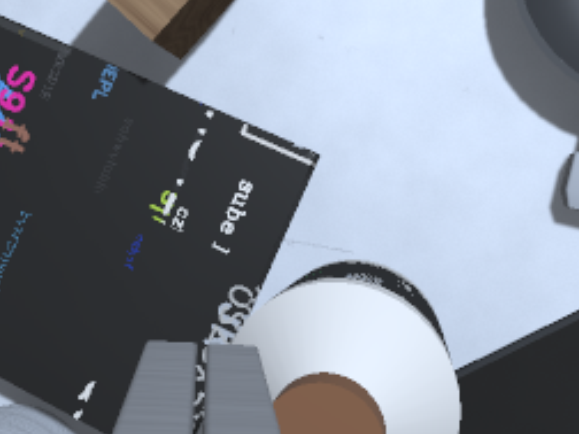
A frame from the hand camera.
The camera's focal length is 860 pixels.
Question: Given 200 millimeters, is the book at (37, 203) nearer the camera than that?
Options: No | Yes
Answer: No

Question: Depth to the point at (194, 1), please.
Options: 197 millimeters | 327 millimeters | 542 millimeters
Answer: 327 millimeters

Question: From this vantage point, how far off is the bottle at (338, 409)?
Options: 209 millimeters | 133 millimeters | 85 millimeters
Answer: 209 millimeters

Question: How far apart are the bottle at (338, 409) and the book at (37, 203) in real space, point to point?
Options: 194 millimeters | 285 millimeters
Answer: 194 millimeters

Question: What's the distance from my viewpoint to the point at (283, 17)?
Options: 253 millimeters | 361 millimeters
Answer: 361 millimeters

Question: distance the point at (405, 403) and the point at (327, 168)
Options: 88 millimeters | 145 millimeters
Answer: 145 millimeters

